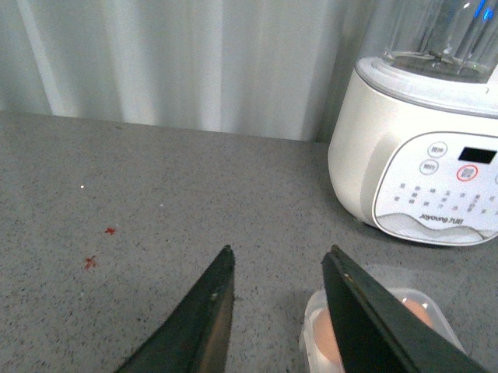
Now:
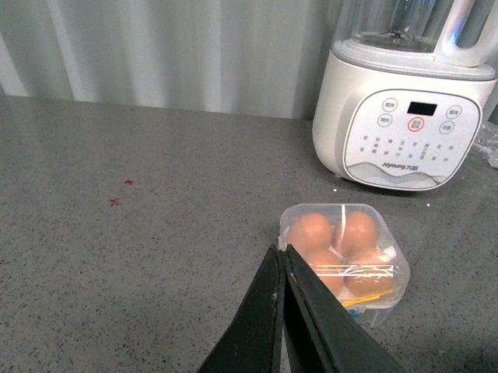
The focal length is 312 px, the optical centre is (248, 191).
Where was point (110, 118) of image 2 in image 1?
[93, 138]
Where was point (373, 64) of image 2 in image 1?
[417, 99]
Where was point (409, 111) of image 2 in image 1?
[461, 158]
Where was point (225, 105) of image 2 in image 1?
[224, 122]
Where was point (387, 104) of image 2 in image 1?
[433, 149]
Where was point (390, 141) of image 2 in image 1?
[432, 190]
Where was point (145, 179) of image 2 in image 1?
[131, 225]
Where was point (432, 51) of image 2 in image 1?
[486, 81]
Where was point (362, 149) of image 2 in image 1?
[396, 198]
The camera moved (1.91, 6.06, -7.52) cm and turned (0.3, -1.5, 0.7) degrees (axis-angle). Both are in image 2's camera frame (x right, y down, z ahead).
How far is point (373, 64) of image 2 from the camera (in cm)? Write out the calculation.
Same point in image 1: (417, 99)
Lens distortion: small
Corrected for the turn = (417, 99) rotated by (-0.3, 1.5, -0.7) degrees = (426, 97)
Disparity in x = 426 − 373 = 53 px
Pixels from centre = 426 − 248 = 178 px
Depth = (focal length × move right − pixels from centre × move ahead) / disparity = (312 × 1.91 − 178 × (-7.52)) / 53 = (595.92 − (-1338.56)) / 53 = 1934.48 / 53 = 36.5 cm
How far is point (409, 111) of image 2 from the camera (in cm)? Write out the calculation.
Same point in image 1: (461, 158)
Lens distortion: small
Corrected for the turn = (461, 158) rotated by (-0.3, 1.5, -0.7) degrees = (473, 156)
Disparity in x = 473 − 409 = 64 px
Pixels from centre = 473 − 248 = 225 px
Depth = (focal length × move right − pixels from centre × move ahead) / disparity = (312 × 1.91 − 225 × (-7.52)) / 64 = (595.92 − (-1692)) / 64 = 2287.92 / 64 = 35.7 cm
